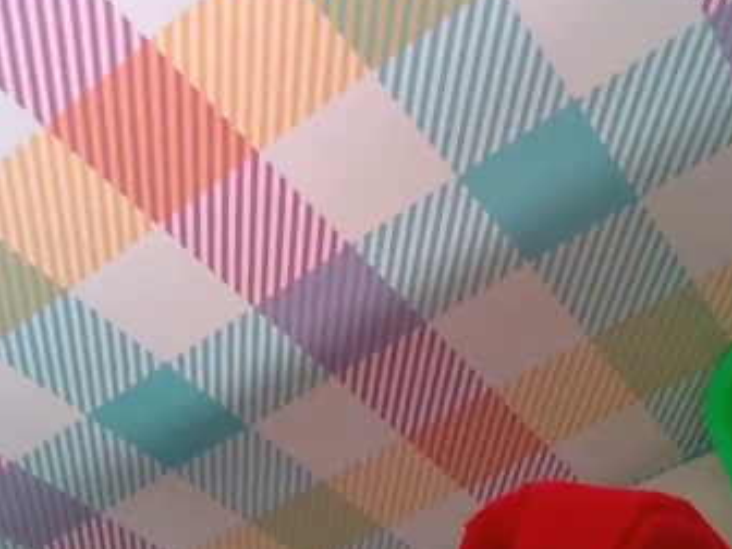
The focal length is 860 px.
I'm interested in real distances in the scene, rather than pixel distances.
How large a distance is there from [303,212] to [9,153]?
0.580 ft

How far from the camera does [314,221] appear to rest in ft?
1.884

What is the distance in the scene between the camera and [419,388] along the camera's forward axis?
2.187 ft

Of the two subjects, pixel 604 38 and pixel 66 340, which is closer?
pixel 604 38

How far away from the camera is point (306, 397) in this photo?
2.211ft

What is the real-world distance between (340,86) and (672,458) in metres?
0.438

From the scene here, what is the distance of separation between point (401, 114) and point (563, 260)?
0.157m

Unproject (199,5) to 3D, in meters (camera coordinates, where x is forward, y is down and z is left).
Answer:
(0.491, -0.145, 0.089)

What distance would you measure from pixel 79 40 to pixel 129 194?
10.0 centimetres

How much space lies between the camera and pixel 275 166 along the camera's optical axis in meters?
0.551

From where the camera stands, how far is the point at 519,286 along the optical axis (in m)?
0.605

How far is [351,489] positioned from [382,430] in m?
0.080

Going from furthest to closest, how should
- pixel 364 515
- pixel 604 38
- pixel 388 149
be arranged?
1. pixel 364 515
2. pixel 388 149
3. pixel 604 38

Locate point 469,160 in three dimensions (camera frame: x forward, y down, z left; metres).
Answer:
(0.546, -0.072, -0.067)

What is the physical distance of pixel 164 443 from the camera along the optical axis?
706 millimetres

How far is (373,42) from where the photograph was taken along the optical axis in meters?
0.501

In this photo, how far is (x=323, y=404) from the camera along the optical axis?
677 millimetres

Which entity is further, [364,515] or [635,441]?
[364,515]

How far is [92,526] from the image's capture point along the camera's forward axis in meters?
0.771

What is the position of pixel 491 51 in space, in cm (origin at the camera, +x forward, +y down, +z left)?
(50.3, -12.9, -7.4)

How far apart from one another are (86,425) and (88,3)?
0.339 metres

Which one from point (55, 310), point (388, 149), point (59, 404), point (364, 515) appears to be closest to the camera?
point (388, 149)
